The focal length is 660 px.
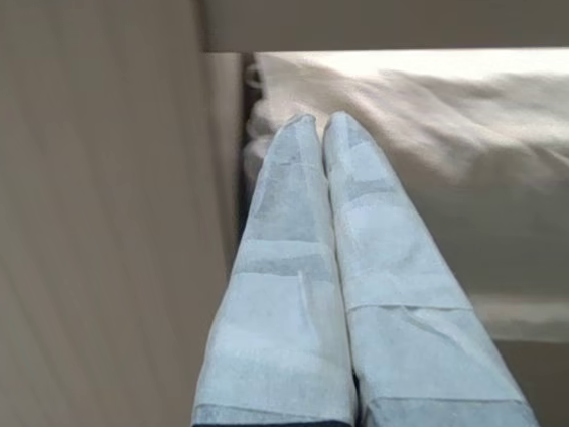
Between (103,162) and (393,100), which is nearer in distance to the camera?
(103,162)

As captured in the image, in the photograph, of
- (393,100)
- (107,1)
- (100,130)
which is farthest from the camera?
(393,100)

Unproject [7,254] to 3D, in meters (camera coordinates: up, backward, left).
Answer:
(-0.043, -0.701, 0.298)

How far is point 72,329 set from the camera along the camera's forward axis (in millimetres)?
805

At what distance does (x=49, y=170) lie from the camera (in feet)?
1.992

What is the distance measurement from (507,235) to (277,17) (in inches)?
17.70

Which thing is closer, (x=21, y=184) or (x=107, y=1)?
(x=107, y=1)

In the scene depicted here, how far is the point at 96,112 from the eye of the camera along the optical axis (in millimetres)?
557

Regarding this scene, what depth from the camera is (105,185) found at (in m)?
0.622

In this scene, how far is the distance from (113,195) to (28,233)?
0.373 feet

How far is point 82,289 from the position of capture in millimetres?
745

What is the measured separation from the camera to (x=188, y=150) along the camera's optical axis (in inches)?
23.23

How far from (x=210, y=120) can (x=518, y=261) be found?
458 mm

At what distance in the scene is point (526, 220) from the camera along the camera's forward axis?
80.0 centimetres

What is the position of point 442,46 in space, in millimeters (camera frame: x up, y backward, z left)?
(136, -526, -129)

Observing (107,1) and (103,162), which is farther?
(103,162)

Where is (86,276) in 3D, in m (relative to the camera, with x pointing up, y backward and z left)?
(-0.069, -0.726, 0.220)

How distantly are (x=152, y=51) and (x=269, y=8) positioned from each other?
9.9cm

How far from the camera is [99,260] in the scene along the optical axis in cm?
70.5

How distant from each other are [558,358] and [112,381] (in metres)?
0.591

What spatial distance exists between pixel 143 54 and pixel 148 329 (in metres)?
0.398

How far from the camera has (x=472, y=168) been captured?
78.1cm

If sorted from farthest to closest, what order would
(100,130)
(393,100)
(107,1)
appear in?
(393,100), (100,130), (107,1)
